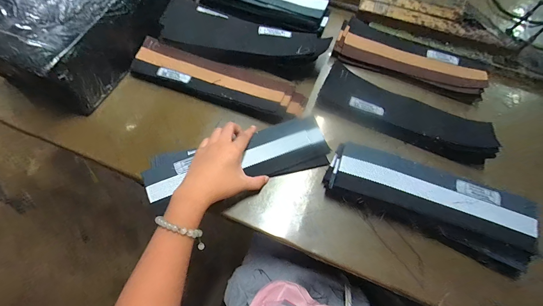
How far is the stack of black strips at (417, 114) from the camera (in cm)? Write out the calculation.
Endpoints: (323, 81), (498, 151)
True size ~ 33.5 cm
Size in the image = sqrt((498 - 323)**2 + (151 - 81)**2) = 188 px
Focal length ~ 260 px
Distance = focal length * true size / size in the image = 260 * 33.5 / 188 = 46.3 cm
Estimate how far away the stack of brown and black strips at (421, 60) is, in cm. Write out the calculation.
Endpoints: (338, 35), (485, 87)
True size ~ 31.9 cm
Size in the image = sqrt((485 - 338)**2 + (87 - 35)**2) = 156 px
Distance = focal length * true size / size in the image = 260 * 31.9 / 156 = 53.2 cm
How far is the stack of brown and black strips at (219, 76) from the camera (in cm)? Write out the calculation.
Endpoints: (136, 52), (304, 109)
True size ~ 32.8 cm
Size in the image = sqrt((304 - 136)**2 + (109 - 52)**2) = 177 px
Distance = focal length * true size / size in the image = 260 * 32.8 / 177 = 48.2 cm
